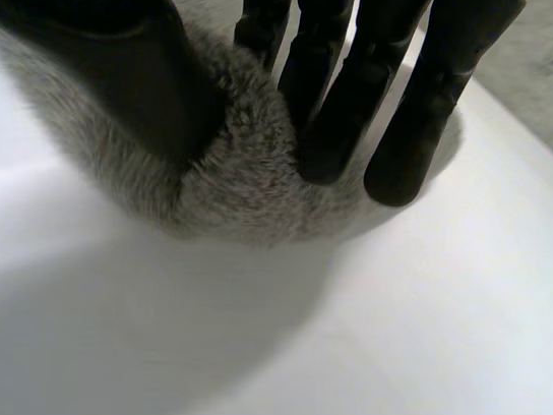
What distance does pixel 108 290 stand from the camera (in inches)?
4.44

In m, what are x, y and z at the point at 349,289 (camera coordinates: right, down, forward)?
(0.028, 0.032, 0.158)

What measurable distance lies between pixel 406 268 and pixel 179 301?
0.367 feet

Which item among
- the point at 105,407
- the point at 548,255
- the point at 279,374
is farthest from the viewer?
the point at 548,255

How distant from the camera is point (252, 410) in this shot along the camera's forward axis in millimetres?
111

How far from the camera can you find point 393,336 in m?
0.156

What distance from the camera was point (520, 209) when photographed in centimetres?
31.6

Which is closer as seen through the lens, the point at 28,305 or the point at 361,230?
the point at 28,305

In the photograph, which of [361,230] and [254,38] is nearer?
[254,38]

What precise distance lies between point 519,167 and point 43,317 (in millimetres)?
427

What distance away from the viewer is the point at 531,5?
1.715ft

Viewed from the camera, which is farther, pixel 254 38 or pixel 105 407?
pixel 254 38

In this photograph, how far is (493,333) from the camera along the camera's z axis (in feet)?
0.626

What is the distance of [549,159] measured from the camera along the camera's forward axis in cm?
50.5

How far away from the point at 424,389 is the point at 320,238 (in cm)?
6.7

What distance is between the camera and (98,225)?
122 millimetres

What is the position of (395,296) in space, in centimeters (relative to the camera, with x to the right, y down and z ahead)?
(5.1, 3.8, 17.1)

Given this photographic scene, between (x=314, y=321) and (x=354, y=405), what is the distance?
28 mm

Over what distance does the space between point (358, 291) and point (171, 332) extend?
0.258 feet

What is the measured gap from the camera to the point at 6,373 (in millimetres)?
93

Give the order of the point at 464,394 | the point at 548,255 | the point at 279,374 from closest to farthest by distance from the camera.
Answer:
the point at 279,374
the point at 464,394
the point at 548,255

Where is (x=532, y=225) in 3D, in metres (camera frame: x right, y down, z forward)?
(0.195, 0.014, 0.306)

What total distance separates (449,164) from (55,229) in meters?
0.269
